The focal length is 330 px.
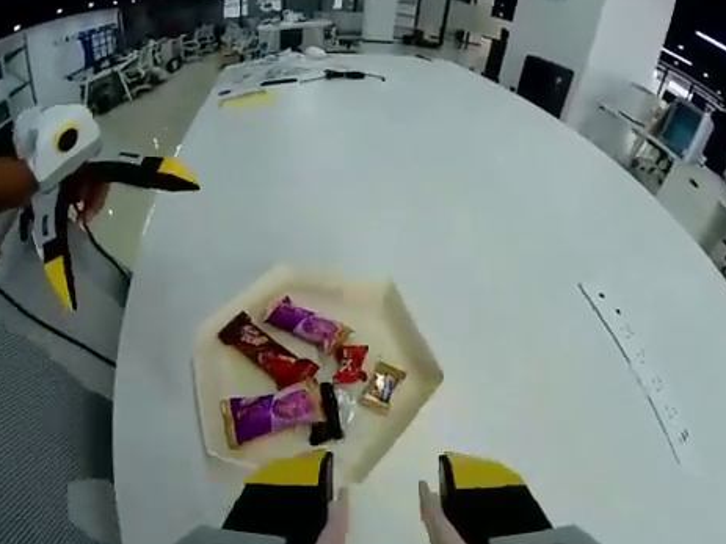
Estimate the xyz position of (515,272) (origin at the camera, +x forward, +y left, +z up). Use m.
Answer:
(0.389, -0.192, 0.003)

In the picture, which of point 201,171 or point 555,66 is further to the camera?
point 555,66

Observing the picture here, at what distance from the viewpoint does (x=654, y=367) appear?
29.0 centimetres

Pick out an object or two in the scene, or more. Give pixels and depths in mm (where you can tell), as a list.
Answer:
- socket strip (645,370): 287 mm
- table (521,182): 562 mm
- mesh office chair (32,433)
- cream hexagonal tray (397,326): 304 mm

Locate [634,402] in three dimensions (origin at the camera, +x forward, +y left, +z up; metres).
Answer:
(0.259, -0.306, -0.139)

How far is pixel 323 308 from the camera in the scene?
327 mm

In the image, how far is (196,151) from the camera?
1.954ft

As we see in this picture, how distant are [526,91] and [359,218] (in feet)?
8.57

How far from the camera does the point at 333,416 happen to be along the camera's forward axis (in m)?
0.24

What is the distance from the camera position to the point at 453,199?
492 millimetres

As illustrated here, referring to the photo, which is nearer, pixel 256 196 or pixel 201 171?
pixel 256 196

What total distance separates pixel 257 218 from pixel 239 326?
19.2 centimetres

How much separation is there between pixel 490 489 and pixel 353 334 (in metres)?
0.24

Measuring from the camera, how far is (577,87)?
1917 mm

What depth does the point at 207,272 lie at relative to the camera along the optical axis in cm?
36.4

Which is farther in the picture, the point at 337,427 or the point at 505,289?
the point at 505,289

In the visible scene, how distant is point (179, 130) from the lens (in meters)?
2.85

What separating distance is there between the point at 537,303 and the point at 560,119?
8.795ft
